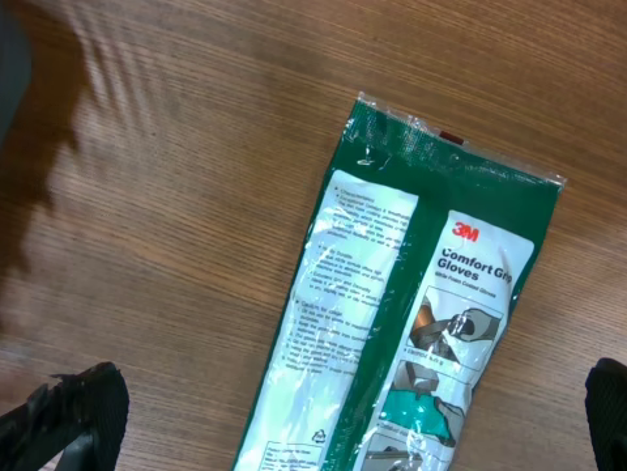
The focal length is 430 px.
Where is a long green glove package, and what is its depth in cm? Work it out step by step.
Position in the image: (431, 217)
Endpoints: (294, 280), (488, 360)
Size in pixels = sqrt((488 - 294)**2 + (360 - 280)**2) = 210 px
Real size ~ 12.6 cm
Distance from the camera = focal length * real size / size in pixels = 430 * 12.6 / 210 = 25.8 cm
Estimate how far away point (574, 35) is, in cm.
27.4
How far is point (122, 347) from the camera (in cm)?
24.2
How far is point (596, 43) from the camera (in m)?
0.28
